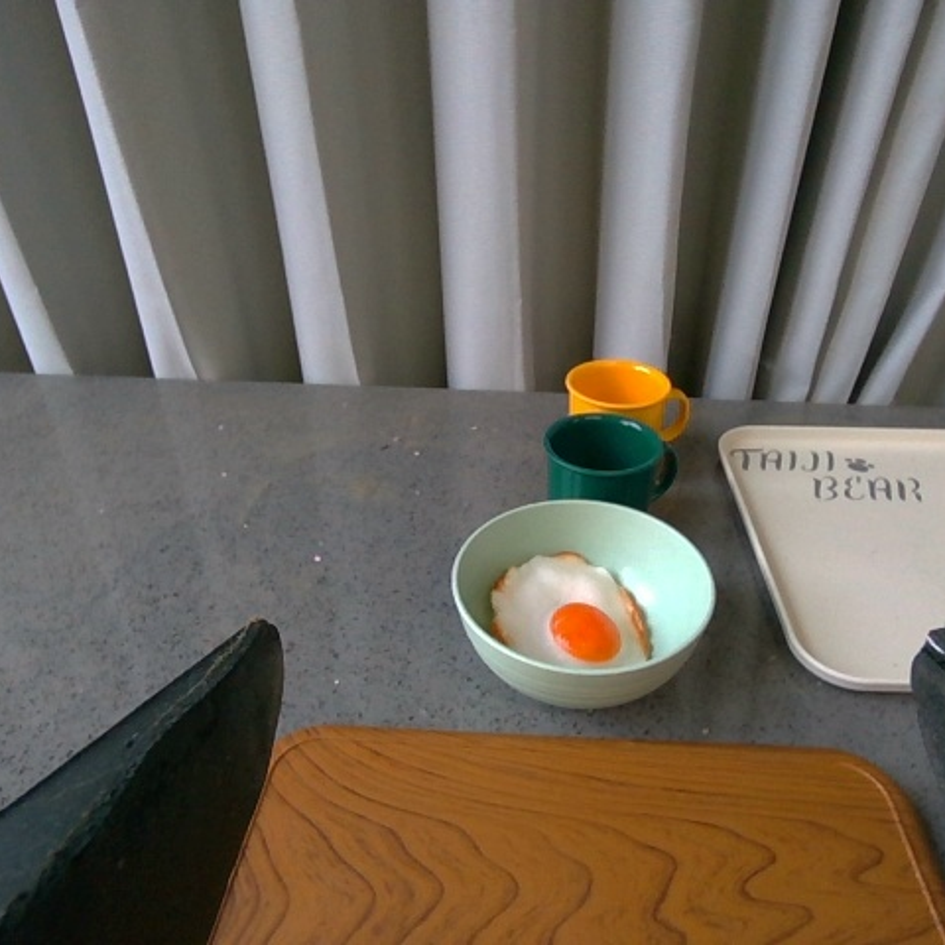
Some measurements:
If I pad the canvas so the pale green bowl at pixel (654,562) ends up centred, which side needs no padding, right or left? Left.
Splitting the photo down the middle, which half would be wrong to throw away if the part of the pale green bowl at pixel (654,562) is needed, left or right? Right.
